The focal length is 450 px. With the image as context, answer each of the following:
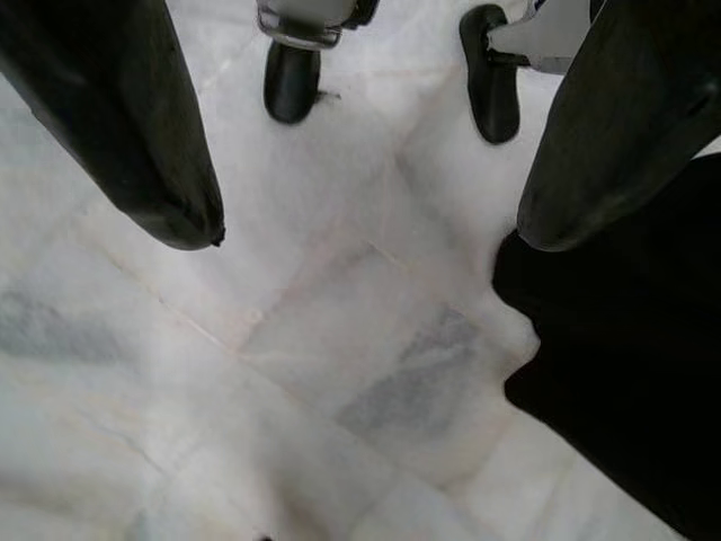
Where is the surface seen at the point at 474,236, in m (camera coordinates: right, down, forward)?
(0.171, -0.068, 0.668)

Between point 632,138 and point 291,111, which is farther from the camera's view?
point 291,111

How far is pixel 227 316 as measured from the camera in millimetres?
617

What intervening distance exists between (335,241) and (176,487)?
1.352 feet

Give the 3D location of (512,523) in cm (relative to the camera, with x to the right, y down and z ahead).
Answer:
(25.5, 40.6, 74.8)

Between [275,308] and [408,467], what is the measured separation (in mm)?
320

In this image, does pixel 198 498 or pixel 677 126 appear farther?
pixel 198 498

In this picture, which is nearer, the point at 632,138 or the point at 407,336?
the point at 632,138

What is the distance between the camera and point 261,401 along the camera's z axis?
2.093ft

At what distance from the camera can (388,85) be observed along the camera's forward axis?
0.615 m

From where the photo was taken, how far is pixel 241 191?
598 mm

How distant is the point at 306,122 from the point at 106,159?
575 mm

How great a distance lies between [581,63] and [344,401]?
2.050 ft

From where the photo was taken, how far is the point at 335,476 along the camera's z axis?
2.193 feet

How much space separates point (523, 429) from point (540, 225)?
71.7 cm

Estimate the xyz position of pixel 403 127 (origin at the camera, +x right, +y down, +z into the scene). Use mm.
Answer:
(61, -216, 626)

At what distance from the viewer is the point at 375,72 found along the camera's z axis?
60.9 centimetres

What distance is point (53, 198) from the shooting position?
1.836 ft

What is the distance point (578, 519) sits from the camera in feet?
2.574

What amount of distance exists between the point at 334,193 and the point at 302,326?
19.2 cm

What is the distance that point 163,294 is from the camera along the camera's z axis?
0.601 metres
